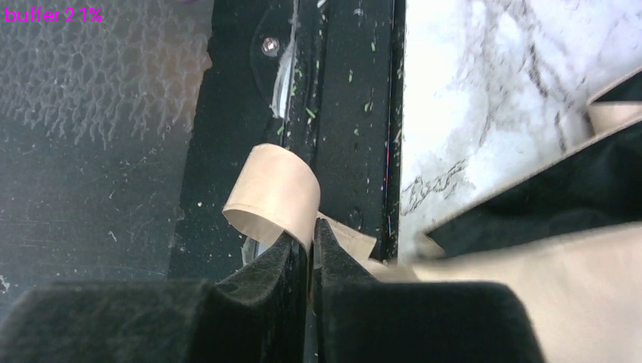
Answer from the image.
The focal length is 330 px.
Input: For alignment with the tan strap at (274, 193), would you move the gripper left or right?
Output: Left
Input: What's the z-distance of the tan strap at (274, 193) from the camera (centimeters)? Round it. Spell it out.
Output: Thirteen centimetres
